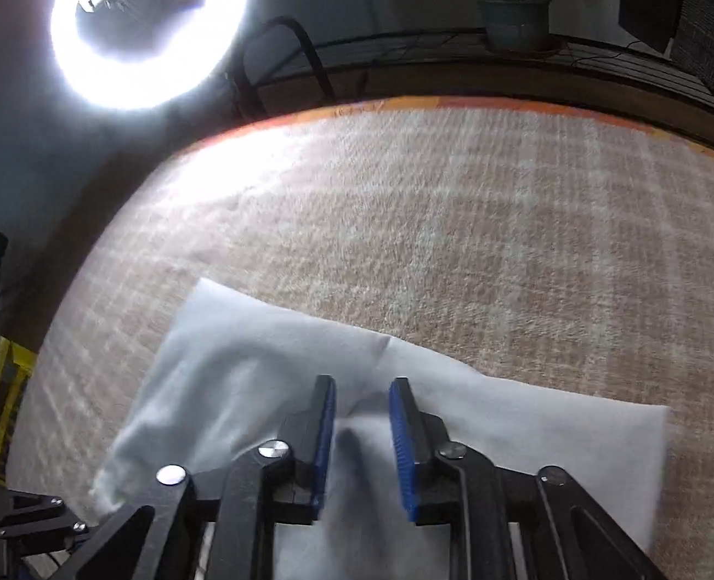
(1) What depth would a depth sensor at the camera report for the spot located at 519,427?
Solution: 10 centimetres
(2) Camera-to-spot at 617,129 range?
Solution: 18 centimetres
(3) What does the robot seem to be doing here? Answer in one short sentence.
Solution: It seems to be handling or folding a piece of white fabric on a table.
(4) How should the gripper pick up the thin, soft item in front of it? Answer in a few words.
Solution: Pinch an edge or corner gently.
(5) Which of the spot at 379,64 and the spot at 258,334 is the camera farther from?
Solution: The spot at 379,64
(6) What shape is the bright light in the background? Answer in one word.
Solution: Ring
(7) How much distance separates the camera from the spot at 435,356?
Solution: 13 centimetres
